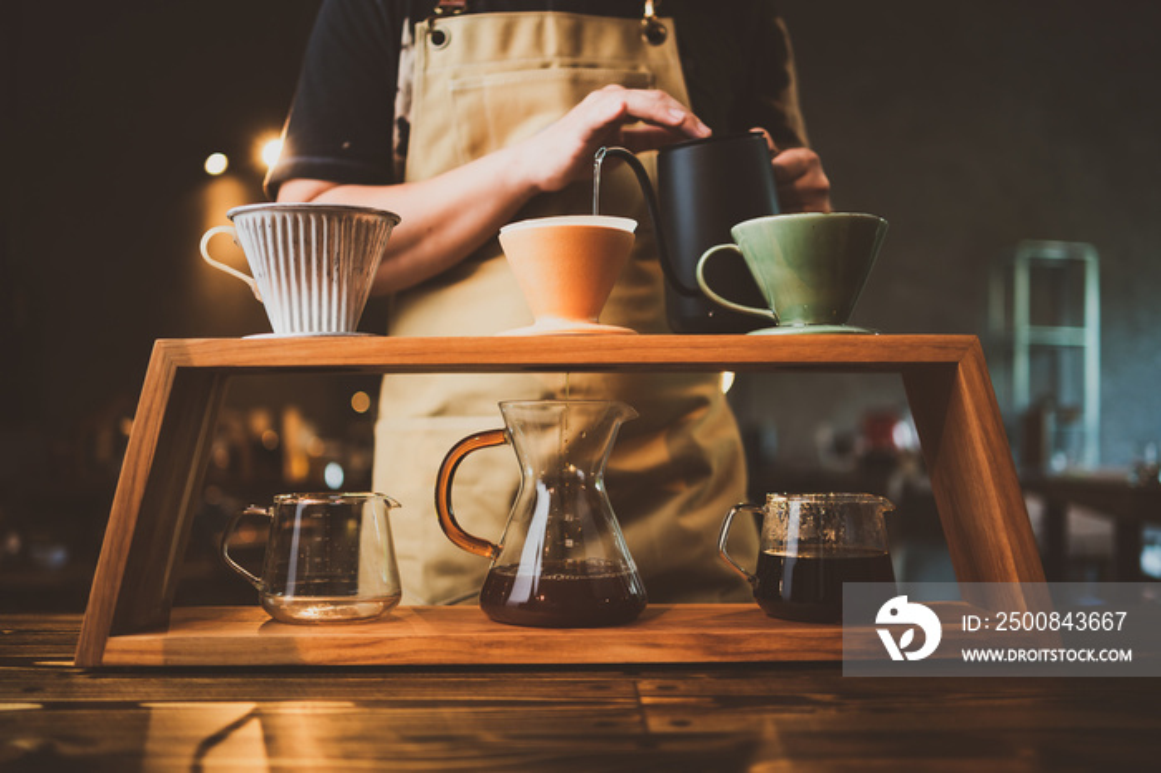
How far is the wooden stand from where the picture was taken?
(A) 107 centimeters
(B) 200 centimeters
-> A
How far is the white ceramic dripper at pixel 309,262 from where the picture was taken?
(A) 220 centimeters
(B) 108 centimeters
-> B
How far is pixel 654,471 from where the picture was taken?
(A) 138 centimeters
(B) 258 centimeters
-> A
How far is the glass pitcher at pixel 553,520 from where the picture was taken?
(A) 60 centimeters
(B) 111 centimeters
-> B
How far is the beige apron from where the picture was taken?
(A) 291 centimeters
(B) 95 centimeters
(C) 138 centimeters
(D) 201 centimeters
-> C
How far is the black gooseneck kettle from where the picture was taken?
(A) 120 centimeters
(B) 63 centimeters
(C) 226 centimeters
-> A
